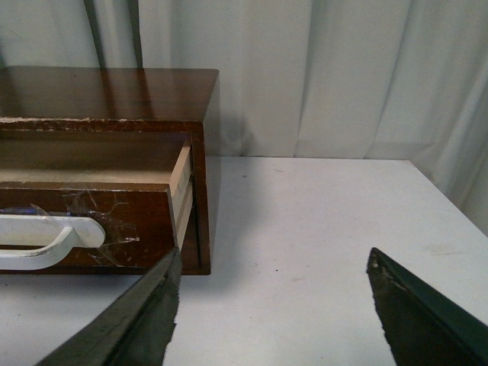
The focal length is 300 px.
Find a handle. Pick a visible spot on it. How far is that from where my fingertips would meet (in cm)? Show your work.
Where the fingertips would meet: at (268, 254), depth ≈ 10.0 cm
Handle: at (19, 230), depth ≈ 22.6 cm
Forward = object depth − fingertip depth = 22.6 − 10.0 = 12.6 cm
Right of the fingertips ≈ -17.7 cm
Down from the fingertips ≈ 1.1 cm
Straight-line distance = √(forward² + right² + down²) = √(12.6² + (-17.7)² + 1.1²) = 21.8 cm
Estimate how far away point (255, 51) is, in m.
0.552
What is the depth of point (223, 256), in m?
0.432
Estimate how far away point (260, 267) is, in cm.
41.7
